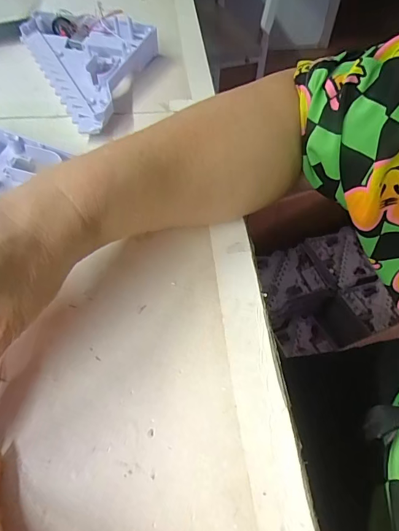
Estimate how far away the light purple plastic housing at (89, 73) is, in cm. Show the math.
Endpoints: (20, 39), (158, 39)
Physical span ≈ 13.5 cm
Span in pixels = 158 - 20 = 138 px
Focal length ≈ 380 px
Distance = focal length · physical span / span in pixels = 380 · 13.5 / 138 = 37.2 cm
